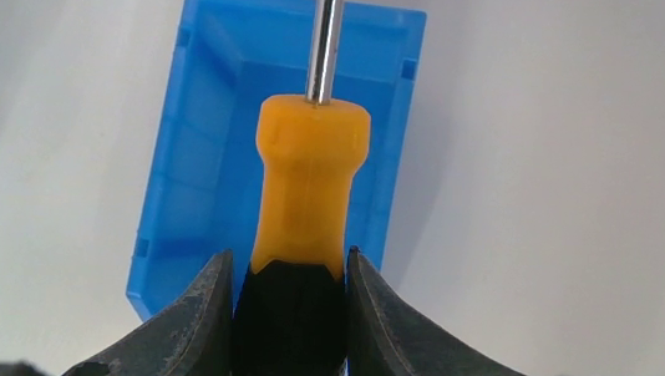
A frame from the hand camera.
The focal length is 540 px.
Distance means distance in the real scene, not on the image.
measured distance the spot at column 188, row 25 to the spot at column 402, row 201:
207 mm
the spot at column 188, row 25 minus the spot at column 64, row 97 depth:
-119 mm
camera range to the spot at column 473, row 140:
430 mm
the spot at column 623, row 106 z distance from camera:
425 mm
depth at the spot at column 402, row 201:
429 mm
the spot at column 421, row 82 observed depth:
437 mm
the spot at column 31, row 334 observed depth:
437 mm
